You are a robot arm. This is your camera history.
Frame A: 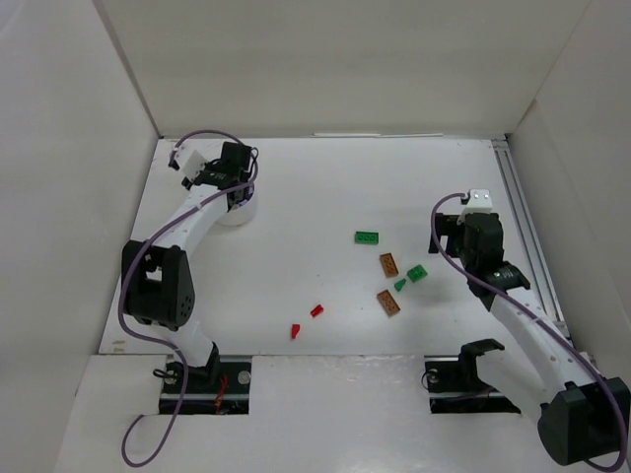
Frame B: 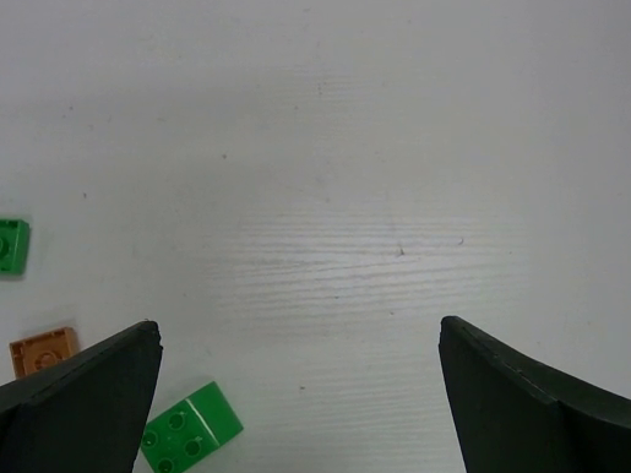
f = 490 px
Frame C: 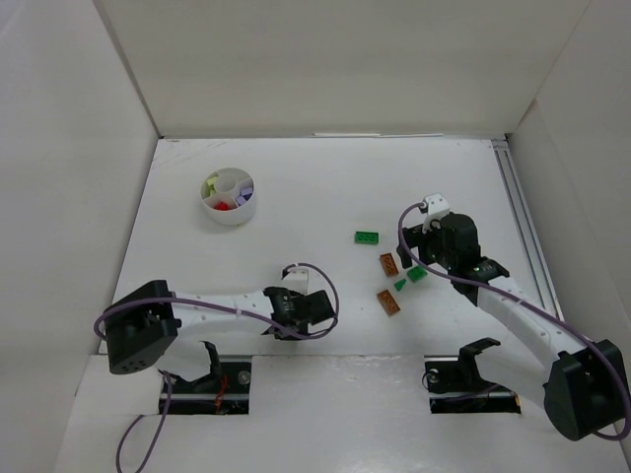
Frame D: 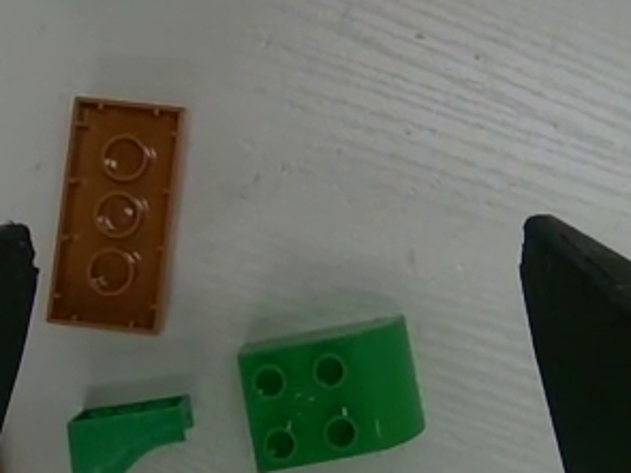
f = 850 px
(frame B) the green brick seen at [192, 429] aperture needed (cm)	3.1
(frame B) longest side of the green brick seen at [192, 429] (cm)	5.0
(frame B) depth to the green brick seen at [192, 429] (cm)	24.8
